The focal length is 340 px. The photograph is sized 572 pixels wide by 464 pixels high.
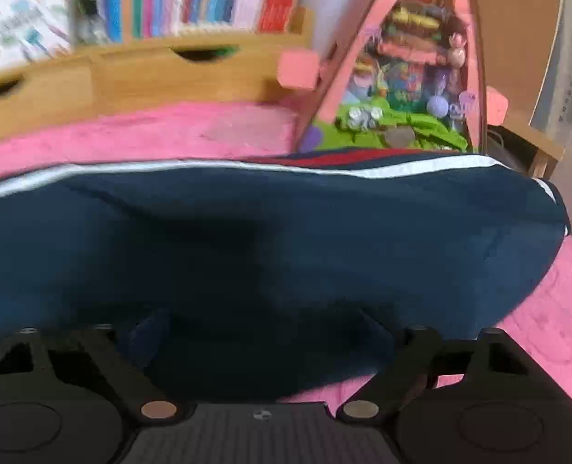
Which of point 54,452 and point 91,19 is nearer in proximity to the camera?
point 54,452

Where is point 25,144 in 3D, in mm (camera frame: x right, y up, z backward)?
(-295, 100, -304)

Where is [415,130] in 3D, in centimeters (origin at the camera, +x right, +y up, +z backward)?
(11.6, 8.9, -28.2)

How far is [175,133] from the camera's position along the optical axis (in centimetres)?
32.0

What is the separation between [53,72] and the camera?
1.002 feet

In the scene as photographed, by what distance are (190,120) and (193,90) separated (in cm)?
4.9

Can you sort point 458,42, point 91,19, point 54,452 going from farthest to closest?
point 91,19 → point 458,42 → point 54,452

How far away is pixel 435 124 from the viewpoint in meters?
0.281

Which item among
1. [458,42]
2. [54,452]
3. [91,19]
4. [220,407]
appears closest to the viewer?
[54,452]

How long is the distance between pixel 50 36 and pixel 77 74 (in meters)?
0.104

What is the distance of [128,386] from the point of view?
0.198 feet

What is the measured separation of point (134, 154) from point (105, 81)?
13.1 cm

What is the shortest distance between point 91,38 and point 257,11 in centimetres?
19.9

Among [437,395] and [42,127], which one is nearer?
[437,395]

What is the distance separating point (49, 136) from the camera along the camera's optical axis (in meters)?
0.317

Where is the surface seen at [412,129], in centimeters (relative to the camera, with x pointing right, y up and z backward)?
(11.2, 8.9, -28.2)

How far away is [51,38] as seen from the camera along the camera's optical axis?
32.5cm

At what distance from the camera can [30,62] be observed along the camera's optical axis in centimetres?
30.6

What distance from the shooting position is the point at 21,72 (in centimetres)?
29.4

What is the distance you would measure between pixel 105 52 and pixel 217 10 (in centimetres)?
14.0

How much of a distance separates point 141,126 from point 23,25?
239 millimetres

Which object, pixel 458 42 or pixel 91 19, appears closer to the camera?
pixel 458 42

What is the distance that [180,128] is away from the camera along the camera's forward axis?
0.330 meters
